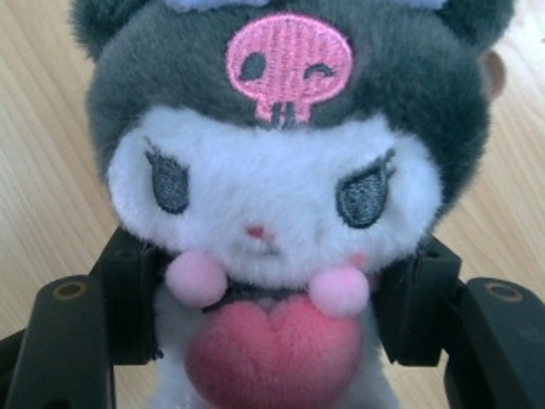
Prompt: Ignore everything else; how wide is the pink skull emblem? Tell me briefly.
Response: I'd estimate 1.7 centimeters.

